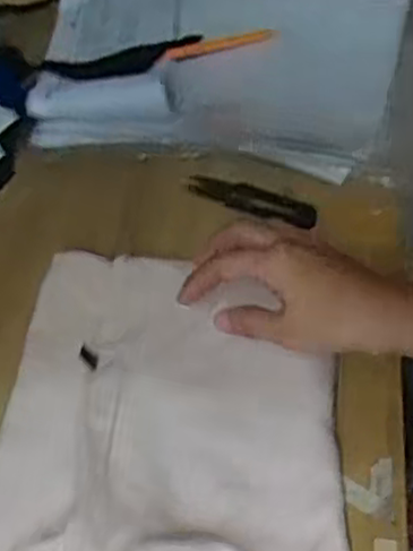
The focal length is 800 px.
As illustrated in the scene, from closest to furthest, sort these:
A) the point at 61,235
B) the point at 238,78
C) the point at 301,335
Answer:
the point at 301,335
the point at 61,235
the point at 238,78

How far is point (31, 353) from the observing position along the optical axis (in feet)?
1.585

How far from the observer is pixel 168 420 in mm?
443

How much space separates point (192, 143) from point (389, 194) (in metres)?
0.149

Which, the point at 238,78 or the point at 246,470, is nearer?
the point at 246,470

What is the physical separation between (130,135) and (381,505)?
13.02 inches

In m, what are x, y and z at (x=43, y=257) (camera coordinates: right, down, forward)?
(-0.119, -0.012, 0.601)

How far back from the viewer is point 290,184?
578 millimetres

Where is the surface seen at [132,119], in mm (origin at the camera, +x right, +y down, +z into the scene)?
(-53, -113, 611)

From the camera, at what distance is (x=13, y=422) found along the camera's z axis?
1.468 feet

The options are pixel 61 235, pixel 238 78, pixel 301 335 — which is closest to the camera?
pixel 301 335

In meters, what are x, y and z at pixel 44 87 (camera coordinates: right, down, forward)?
(-0.121, -0.139, 0.630)

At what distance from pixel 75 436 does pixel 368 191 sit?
0.892 ft

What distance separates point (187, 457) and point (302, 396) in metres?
0.073

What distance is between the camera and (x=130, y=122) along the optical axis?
1.999 feet

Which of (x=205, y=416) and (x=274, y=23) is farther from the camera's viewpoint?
(x=274, y=23)

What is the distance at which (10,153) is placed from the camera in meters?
0.607

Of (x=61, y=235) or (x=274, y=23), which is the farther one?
(x=274, y=23)

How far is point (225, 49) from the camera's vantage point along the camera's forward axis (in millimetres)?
694

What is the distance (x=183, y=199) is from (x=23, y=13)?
27.1cm

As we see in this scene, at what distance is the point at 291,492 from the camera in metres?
0.408

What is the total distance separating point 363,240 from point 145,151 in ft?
0.568

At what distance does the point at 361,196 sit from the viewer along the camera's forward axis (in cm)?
56.7
